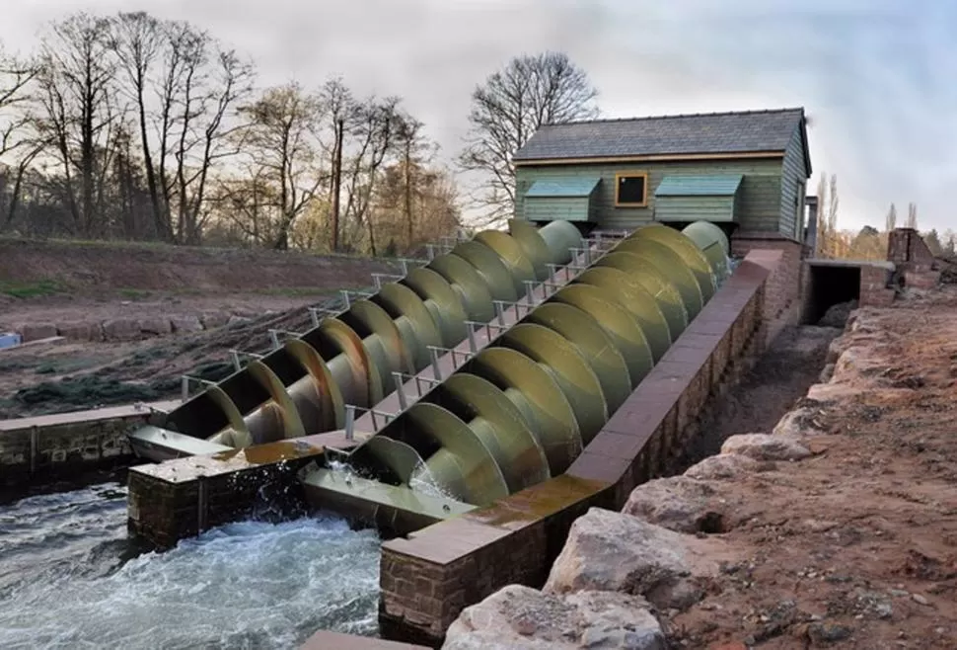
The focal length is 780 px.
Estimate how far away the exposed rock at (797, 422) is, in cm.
539.8
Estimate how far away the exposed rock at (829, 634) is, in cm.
258.8
